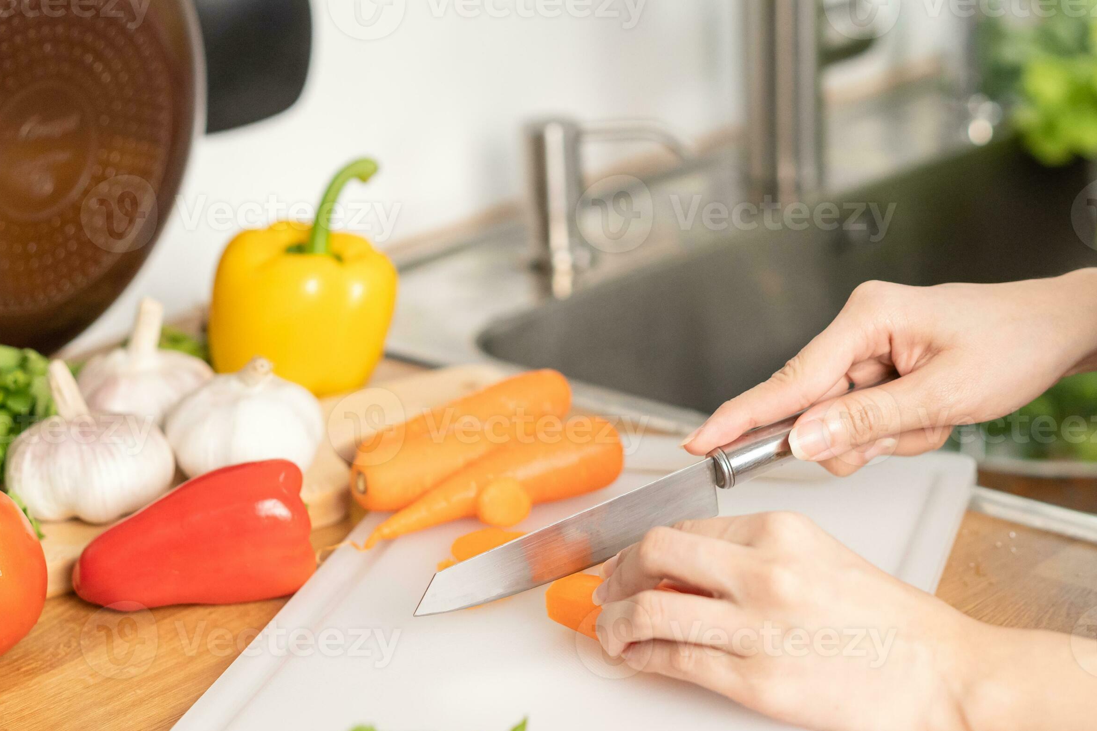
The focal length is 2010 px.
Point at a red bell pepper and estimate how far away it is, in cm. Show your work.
Position in the image: (207, 542)
Edge pixels: (75, 583), (305, 512)
Apparent size = √((305 − 75)² + (583 − 512)²) = 241 px
True size ≈ 11.1 cm
Distance from the camera = focal length × true size / apparent size = 2010 × 11.1 / 241 = 92.6 cm
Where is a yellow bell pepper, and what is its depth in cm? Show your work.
Position in the image: (303, 299)
Edge pixels: (227, 372), (378, 167)
Apparent size = √((378 − 227)² + (372 − 167)²) = 255 px
True size ≈ 13.9 cm
Distance from the camera = focal length × true size / apparent size = 2010 × 13.9 / 255 = 109.6 cm
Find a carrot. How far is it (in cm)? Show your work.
Position in the image: (527, 464)
Edge pixels: (365, 541), (620, 436)
Apparent size = √((620 − 365)² + (541 − 436)²) = 276 px
True size ≈ 13.6 cm
Distance from the camera = focal length × true size / apparent size = 2010 × 13.6 / 276 = 99.0 cm
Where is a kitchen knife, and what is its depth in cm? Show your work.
Position in the image: (605, 525)
Edge pixels: (413, 613), (797, 419)
Apparent size = √((797 − 413)² + (613 − 419)²) = 430 px
True size ≈ 19.1 cm
Distance from the camera = focal length × true size / apparent size = 2010 × 19.1 / 430 = 89.3 cm
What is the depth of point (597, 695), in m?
0.841
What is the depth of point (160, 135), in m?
0.997
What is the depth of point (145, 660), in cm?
89.6
